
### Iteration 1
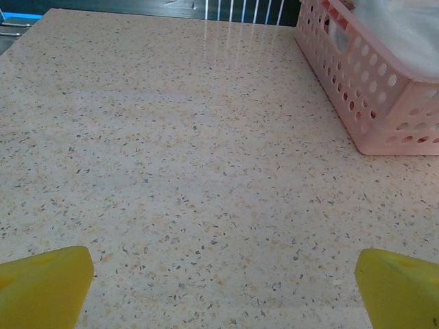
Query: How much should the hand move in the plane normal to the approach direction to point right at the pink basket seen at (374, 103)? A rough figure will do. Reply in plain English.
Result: Adjust 12 centimetres right and 2 centimetres up.

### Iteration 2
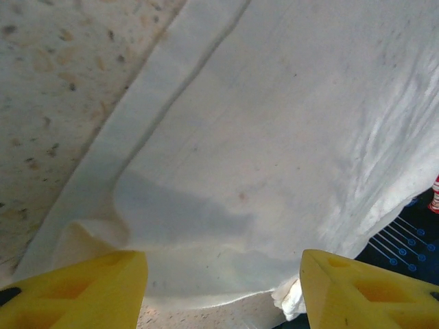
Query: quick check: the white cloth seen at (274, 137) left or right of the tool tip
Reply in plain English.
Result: Right, that's it.

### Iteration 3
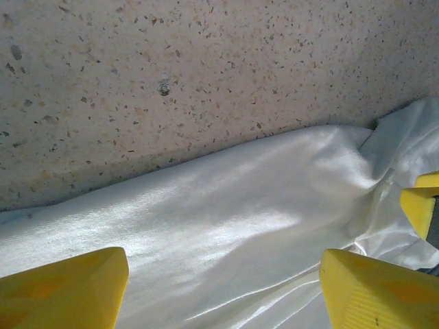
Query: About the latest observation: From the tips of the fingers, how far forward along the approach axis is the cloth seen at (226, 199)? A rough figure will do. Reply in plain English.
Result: Approximately 9 centimetres.

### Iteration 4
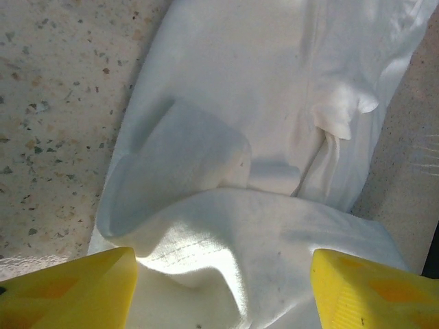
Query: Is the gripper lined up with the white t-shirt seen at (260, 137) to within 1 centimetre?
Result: No.
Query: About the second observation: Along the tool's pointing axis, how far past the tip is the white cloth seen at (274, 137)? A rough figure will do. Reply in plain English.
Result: 6 centimetres ahead.
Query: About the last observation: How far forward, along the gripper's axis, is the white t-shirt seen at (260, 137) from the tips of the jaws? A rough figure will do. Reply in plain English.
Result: Something like 9 centimetres.
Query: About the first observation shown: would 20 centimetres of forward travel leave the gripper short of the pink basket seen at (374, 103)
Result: No.
